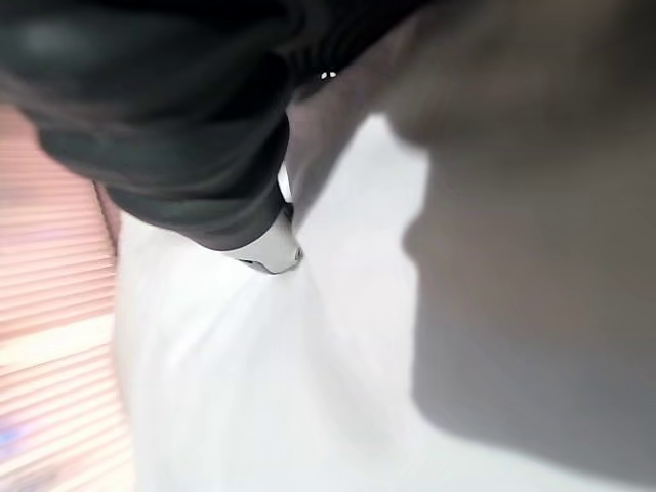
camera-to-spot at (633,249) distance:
3.2 inches
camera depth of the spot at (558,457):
3.4 inches
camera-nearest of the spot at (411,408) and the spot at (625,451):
The spot at (625,451)
